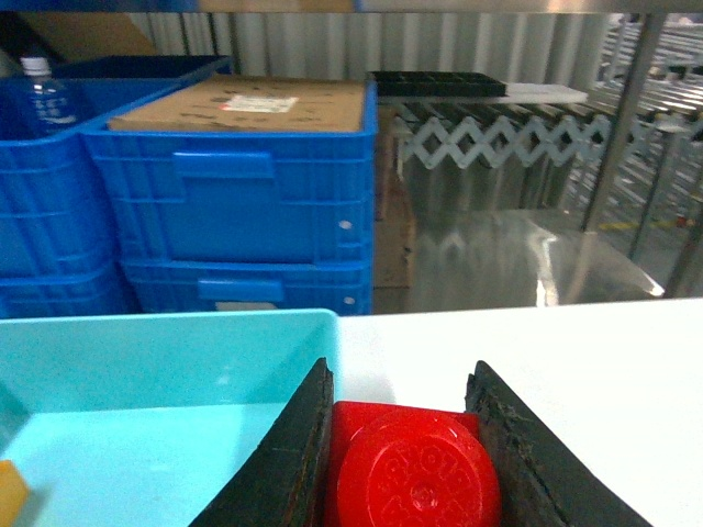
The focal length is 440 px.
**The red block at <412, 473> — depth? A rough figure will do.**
7 cm.

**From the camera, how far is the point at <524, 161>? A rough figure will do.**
131 cm.

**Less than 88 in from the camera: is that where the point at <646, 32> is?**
Yes.

